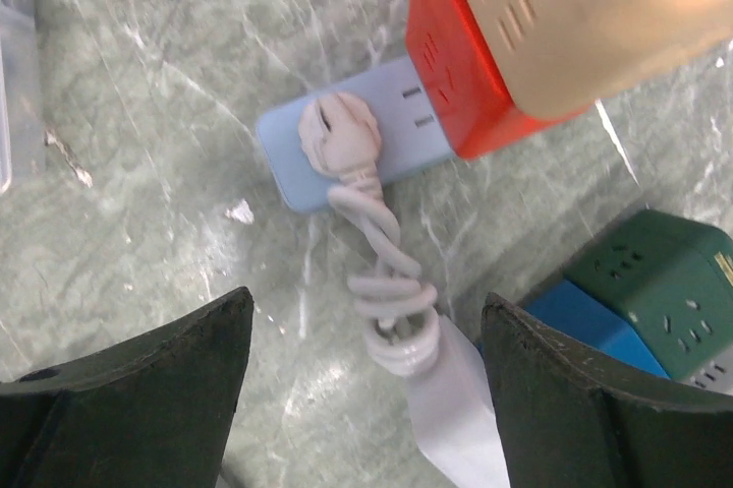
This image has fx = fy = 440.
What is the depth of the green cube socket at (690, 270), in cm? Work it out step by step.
Physical size ~ 5.6 cm
Opposite edges: (630, 323), (729, 237)
Size in pixels = sqrt((729 - 630)**2 + (323 - 237)**2) = 131 px
Distance = focal length * physical size / size in pixels = 440 * 5.6 / 131 = 18.8 cm
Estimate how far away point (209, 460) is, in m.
0.11
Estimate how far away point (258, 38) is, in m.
0.19
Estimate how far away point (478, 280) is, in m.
0.23
